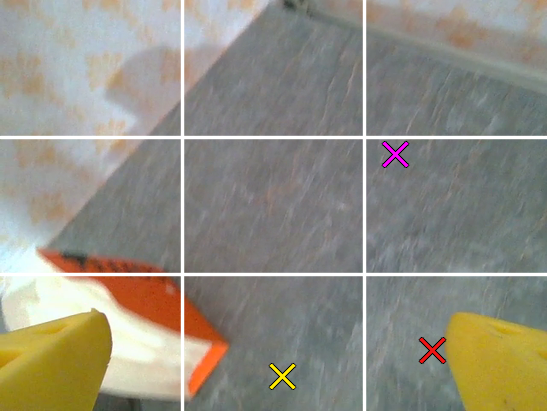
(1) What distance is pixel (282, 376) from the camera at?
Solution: 26.0 centimetres
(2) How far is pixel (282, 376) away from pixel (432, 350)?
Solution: 11.3 centimetres
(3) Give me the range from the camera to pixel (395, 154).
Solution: 29.5 centimetres
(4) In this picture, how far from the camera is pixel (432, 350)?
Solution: 22.0 centimetres
